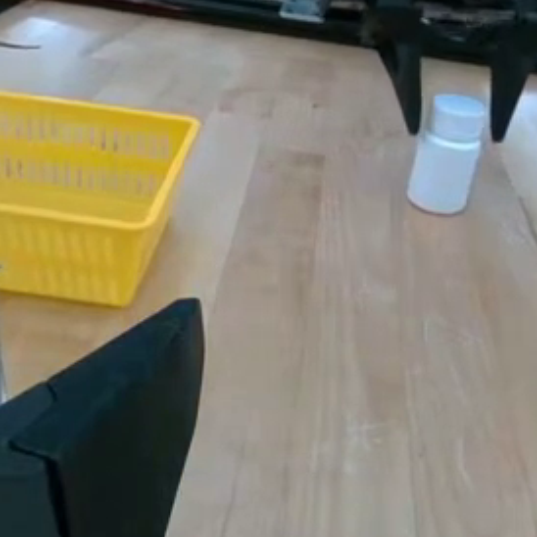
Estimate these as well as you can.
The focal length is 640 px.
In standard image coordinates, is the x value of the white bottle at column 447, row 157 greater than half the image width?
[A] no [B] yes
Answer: B
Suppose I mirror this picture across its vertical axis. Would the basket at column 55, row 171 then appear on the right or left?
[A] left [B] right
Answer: B
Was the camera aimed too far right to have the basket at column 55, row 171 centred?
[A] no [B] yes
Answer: B
